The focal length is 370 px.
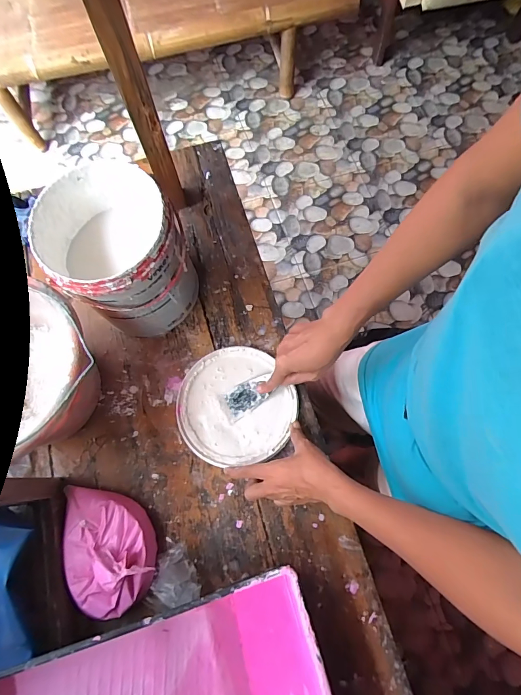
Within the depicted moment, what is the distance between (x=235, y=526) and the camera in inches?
20.28

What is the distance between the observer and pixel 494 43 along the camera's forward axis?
1.853 meters

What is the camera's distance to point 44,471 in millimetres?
550

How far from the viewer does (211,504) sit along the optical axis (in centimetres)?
52.6

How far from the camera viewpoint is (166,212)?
45.7 centimetres

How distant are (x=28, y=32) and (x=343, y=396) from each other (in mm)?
1914

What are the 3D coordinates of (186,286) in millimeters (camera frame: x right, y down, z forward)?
(-120, -99, 598)

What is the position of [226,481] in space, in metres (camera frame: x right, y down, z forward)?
(-0.049, 0.192, 0.534)

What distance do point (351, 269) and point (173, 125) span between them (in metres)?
1.095

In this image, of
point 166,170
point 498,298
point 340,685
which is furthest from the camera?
point 166,170

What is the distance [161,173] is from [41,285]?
0.871 feet

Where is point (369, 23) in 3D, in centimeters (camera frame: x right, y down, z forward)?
(55.2, -163.3, 187.6)

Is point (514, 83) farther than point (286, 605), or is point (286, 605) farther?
point (514, 83)

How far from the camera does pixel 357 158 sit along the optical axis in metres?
1.633

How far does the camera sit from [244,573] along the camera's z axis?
1.623 feet

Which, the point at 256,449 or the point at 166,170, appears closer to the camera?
the point at 256,449

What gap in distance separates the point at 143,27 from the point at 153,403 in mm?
1701

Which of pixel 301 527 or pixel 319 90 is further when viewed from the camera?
pixel 319 90

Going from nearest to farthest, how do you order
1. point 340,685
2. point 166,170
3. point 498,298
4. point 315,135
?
point 498,298
point 340,685
point 166,170
point 315,135

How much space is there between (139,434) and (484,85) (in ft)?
7.235

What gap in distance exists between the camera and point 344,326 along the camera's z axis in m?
0.446

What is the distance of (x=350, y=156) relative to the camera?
1640mm

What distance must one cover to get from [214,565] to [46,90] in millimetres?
2198
